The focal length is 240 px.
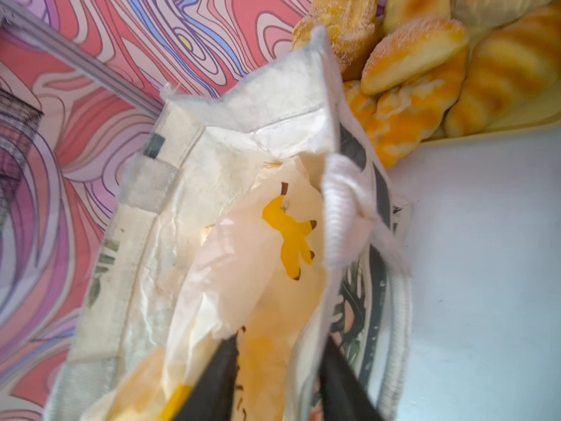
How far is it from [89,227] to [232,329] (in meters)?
0.689

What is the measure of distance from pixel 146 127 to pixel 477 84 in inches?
30.24

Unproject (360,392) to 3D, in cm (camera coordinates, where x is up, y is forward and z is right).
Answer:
(-4.5, 6.3, 2.1)

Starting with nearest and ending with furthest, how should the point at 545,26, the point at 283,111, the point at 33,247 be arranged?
the point at 283,111
the point at 545,26
the point at 33,247

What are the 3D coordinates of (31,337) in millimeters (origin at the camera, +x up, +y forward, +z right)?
(-262, 506, -549)

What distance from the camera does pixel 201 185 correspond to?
189 millimetres

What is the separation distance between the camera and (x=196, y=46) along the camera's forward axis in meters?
0.491

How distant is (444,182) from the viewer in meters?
0.283

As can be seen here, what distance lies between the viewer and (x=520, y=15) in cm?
25.9

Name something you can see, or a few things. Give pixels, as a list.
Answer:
- crumpled cream banana-print plastic bag (244, 277)

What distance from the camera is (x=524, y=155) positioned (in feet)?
0.823

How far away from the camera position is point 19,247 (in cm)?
48.6

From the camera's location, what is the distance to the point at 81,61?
21.88 inches

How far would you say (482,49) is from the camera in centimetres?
25.7

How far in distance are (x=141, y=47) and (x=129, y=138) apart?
0.784 feet

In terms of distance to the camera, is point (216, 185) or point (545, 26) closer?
point (216, 185)

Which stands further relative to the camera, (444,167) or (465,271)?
(444,167)

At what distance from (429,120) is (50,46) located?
76.7cm
